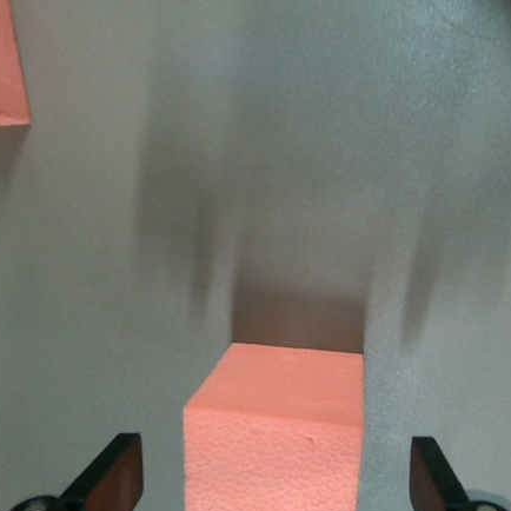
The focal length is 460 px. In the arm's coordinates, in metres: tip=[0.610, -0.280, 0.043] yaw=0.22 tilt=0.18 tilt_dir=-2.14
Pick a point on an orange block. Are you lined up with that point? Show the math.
Orange block: at (274, 418)
Going straight down, the gripper lands at: (277, 460)
Gap right in the picture ≈ 0.002 m
Gap up in the picture ≈ 0.024 m
Picture right, in the arm's axes = (cos(yaw), sin(yaw)) = (cos(0.22), sin(0.22)) = (0.976, 0.218)
Picture up, in the arm's axes = (-sin(yaw), cos(yaw)) = (-0.218, 0.976)
Move = gap right × picture right + gap up × picture up = 0.002 × (0.976, 0.218) + 0.024 × (-0.218, 0.976) = (-0.003, 0.024) m
Goal = tip + move = (0.610, -0.280) + (-0.003, 0.024) = (0.607, -0.256) m
Length of the move = √((-0.003)² + 0.024²) = 0.024 m
Lined up (within 0.02 m)? 0.024 ≥ 0.02, so no
